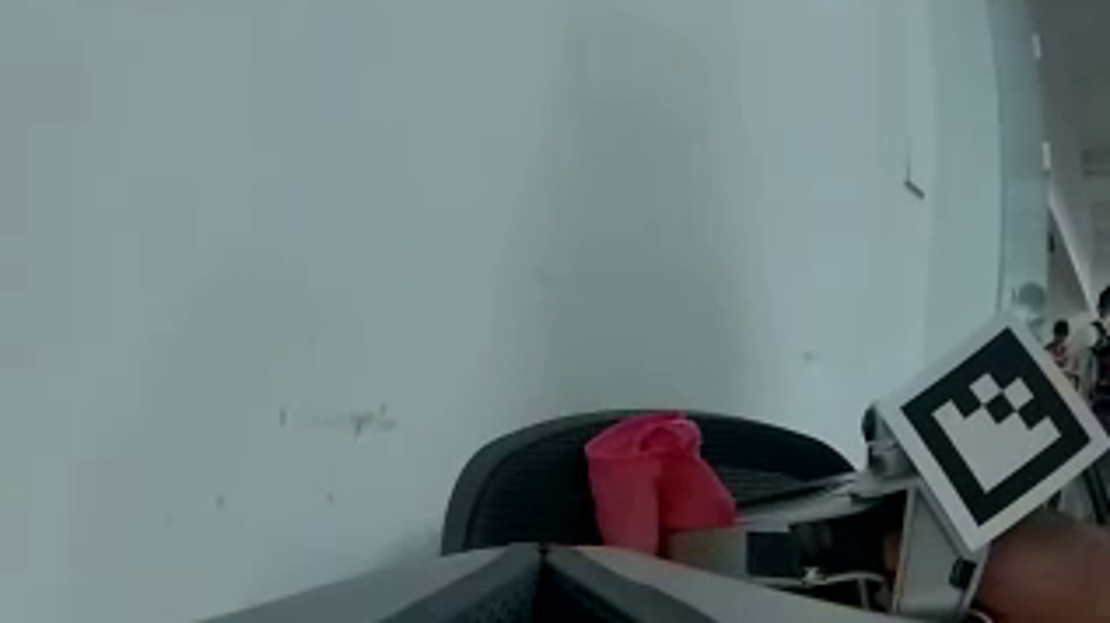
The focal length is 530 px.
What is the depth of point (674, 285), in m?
0.439
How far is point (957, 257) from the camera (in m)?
0.840
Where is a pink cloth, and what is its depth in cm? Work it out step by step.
Location: (653, 488)
Endpoints: (629, 423), (672, 530)
Size in the image = sqrt((672 - 629)^2 + (530 - 423)^2) = 115 px
Physical size ≈ 5.6 cm
Depth = focal length * physical size / size in the image = 530 * 5.6 / 115 = 25.8 cm
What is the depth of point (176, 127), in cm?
24.7
